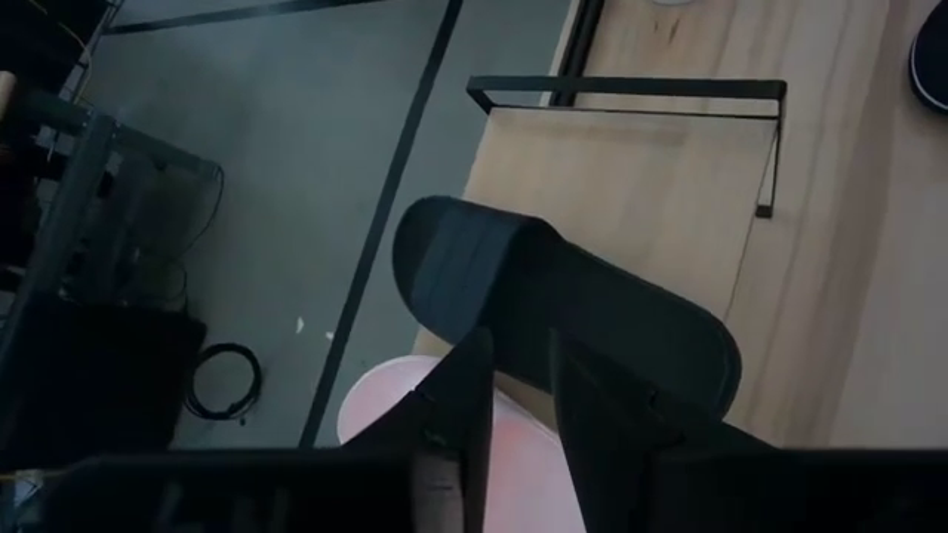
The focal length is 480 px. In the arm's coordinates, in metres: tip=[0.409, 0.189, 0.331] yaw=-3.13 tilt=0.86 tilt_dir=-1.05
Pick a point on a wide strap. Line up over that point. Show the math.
Wide strap: at (459, 265)
Going straight down, the gripper lands at: (699, 426)
Gap right in the picture ~ -0.103 m
Gap up in the picture ~ 0.090 m
Picture right, in the arm's axes = (cos(yaw), sin(yaw)) = (cos(-3.13), sin(-3.13)) = (-1.000, -0.012)
Picture up, in the arm's axes = (-sin(yaw), cos(yaw)) = (0.012, -1.000)
Move = gap right * picture right + gap up * picture up = -0.103 * (-1.000, -0.012) + 0.090 * (0.012, -1.000) = (0.104, -0.089) m
New position = tip + move = (0.409, 0.189) + (0.104, -0.089) = (0.513, 0.100) m
Distance to move = sqrt(0.104**2 + (-0.089)**2) = 0.137 m
Lined up before the move (within 0.02 m)? 0.137 >= 0.02, so no
